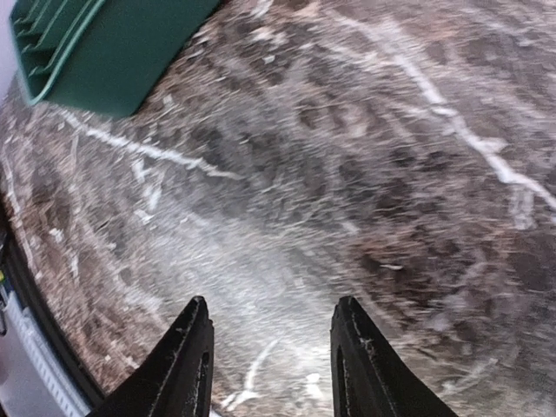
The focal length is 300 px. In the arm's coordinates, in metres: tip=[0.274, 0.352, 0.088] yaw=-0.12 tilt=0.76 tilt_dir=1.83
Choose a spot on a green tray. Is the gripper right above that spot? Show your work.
Green tray: pixel (93, 56)
Going straight down, the gripper lands at: (322, 277)
Gap right in the picture ≈ -0.124 m
Gap up in the picture ≈ 0.131 m
Picture right, in the arm's axes = (cos(yaw), sin(yaw)) = (cos(-0.12), sin(-0.12)) = (0.993, -0.120)
Picture up, in the arm's axes = (-sin(yaw), cos(yaw)) = (0.120, 0.993)
Move = gap right × picture right + gap up × picture up = -0.124 × (0.993, -0.120) + 0.131 × (0.120, 0.993) = (-0.107, 0.145) m
Goal = tip + move = (0.274, 0.352) + (-0.107, 0.145) = (0.167, 0.497) m
Distance to move = √((-0.107)² + 0.145²) = 0.180 m
Lined up (within 0.02 m)? 0.180 ≥ 0.02, so no
